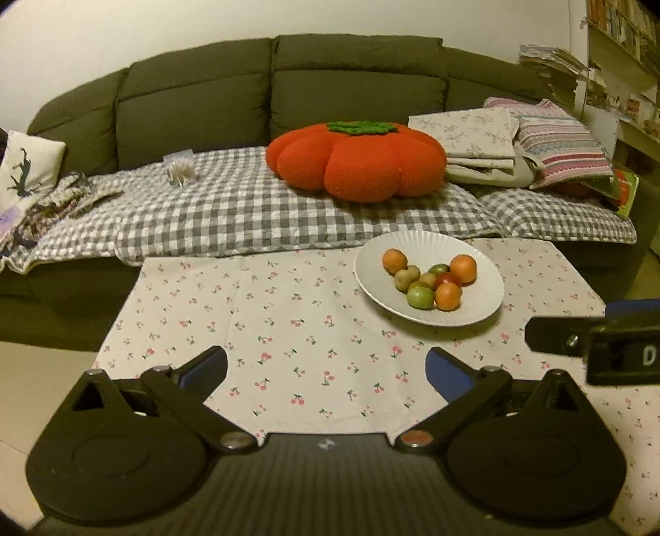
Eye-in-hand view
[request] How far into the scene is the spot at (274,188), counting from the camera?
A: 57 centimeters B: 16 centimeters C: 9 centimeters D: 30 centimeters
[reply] A
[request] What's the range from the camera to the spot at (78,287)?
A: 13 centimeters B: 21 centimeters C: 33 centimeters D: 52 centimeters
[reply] D
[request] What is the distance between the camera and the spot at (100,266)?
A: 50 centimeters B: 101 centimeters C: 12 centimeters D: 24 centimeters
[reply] A
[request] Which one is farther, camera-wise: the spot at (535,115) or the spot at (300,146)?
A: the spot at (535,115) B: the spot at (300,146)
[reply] A
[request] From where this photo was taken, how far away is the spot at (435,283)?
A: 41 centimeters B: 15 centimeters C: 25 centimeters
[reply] A
